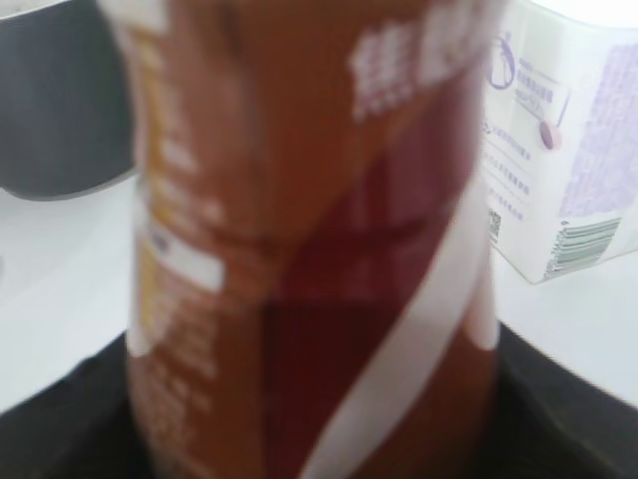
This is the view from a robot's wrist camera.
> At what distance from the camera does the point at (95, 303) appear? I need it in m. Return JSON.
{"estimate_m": 0.182}
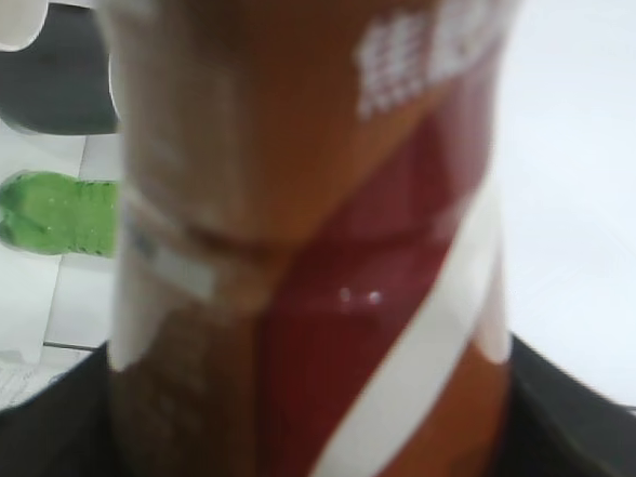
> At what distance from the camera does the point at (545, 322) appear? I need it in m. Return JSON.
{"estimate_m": 0.548}
